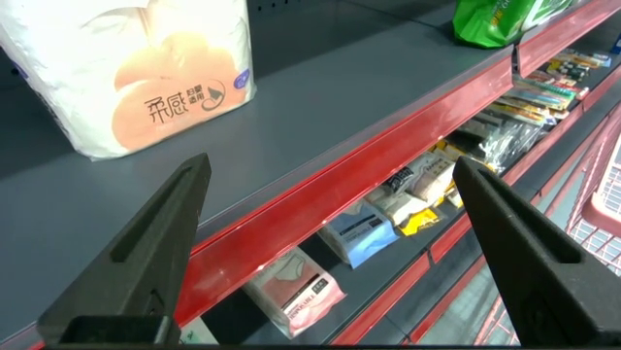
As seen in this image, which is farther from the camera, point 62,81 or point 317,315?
point 317,315

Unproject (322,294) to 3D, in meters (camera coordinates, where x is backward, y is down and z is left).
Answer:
(-0.562, 0.201, -0.025)

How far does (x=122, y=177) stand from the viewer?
237 millimetres

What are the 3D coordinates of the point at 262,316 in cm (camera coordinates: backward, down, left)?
(-57.1, 24.4, 8.2)

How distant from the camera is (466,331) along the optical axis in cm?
99.9

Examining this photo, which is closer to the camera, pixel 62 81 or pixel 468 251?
pixel 62 81

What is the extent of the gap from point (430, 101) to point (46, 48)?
29.2 centimetres

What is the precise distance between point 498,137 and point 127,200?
0.883 metres

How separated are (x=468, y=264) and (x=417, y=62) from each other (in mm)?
893

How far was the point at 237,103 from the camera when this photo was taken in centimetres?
28.9

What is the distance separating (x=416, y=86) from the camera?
0.313 m

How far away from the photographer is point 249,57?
0.917ft

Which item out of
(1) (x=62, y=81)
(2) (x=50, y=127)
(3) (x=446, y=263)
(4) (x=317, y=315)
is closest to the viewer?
(1) (x=62, y=81)

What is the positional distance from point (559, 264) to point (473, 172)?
1.78 inches

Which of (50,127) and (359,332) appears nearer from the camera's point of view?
(50,127)

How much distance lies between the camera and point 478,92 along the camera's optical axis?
0.346 m

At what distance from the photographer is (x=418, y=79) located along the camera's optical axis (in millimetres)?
323

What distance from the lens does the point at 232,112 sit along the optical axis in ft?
0.955

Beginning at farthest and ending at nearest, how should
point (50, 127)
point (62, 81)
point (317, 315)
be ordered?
1. point (317, 315)
2. point (50, 127)
3. point (62, 81)

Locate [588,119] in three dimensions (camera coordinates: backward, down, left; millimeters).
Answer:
(-1299, -249, -1149)

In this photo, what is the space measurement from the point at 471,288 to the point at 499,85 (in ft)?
3.016

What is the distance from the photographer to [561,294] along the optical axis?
0.238 ft

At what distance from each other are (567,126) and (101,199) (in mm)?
1233
